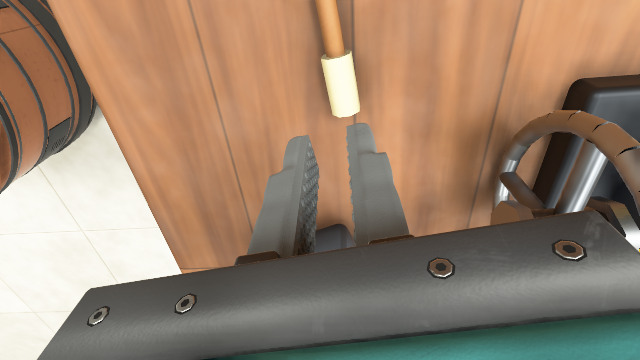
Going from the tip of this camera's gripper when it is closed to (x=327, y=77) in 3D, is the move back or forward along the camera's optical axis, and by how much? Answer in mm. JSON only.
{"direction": "forward", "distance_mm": 116}

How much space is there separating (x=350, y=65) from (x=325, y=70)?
0.021 metres

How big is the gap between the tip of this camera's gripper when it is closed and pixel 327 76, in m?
0.135

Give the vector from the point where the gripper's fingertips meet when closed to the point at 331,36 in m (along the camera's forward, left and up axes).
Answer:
(0.097, -0.003, 0.096)

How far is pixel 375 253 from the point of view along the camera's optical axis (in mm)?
64

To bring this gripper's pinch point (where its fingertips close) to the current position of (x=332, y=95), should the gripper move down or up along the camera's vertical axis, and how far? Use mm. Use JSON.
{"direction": "up", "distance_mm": 57}

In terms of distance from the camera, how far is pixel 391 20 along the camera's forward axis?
0.261m

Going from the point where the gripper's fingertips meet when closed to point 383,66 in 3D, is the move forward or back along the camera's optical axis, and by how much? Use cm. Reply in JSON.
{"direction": "forward", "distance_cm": 12.9}

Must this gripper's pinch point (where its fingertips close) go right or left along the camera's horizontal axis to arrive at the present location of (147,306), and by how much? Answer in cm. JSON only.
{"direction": "left", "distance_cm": 4.2}

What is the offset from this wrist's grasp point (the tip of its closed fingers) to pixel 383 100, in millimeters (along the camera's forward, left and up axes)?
(147, -53, 59)

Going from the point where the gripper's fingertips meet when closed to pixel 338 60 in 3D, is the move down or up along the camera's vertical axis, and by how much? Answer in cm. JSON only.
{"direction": "up", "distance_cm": 7.9}

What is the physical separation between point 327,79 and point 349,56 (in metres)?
0.026

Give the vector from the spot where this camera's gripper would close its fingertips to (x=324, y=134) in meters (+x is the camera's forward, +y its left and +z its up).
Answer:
(0.168, 0.001, 0.030)

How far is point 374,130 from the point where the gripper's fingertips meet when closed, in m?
0.175

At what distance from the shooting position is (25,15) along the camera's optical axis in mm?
827

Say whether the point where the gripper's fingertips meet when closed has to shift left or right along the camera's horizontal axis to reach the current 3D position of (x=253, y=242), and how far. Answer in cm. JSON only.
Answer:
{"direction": "left", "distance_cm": 2.5}

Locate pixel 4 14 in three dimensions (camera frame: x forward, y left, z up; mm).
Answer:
(778, 759, 398)

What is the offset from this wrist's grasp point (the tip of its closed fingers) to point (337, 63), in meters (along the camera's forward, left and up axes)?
(0.104, -0.008, 0.077)

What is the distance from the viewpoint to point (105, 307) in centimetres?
7.1

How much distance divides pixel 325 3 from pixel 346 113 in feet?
0.282
